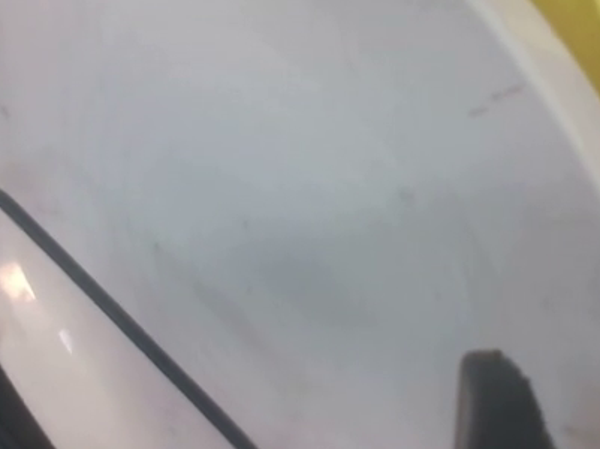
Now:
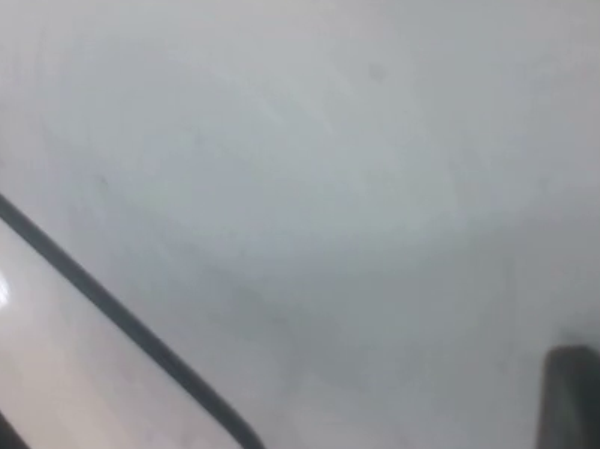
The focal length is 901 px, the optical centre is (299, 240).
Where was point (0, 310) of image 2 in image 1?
[41, 332]
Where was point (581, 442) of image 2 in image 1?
on the gripper
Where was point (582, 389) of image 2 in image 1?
on the gripper
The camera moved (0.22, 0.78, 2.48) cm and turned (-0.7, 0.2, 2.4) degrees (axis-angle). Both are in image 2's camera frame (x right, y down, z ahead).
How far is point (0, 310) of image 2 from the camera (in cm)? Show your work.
Match in image 1: (41, 332)
Lens distortion: small
Without the rotation = (41, 332) rotated by (0.7, -0.2, -2.4) degrees = (42, 332)
Disparity in x = 42 - 0 = 42 px
Pixels from centre = 42 - 299 = -257 px
Depth = (focal length * move right - pixels from centre * move ahead) / disparity = (901 * 0.22 - (-257) * 2.48) / 42 = (198.22 - (-637.36)) / 42 = 835.58 / 42 = 19.9 cm
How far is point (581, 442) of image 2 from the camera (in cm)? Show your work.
Match in image 1: it moves with the camera, so can't triangulate
Depth by eye ≈ 9.0 cm
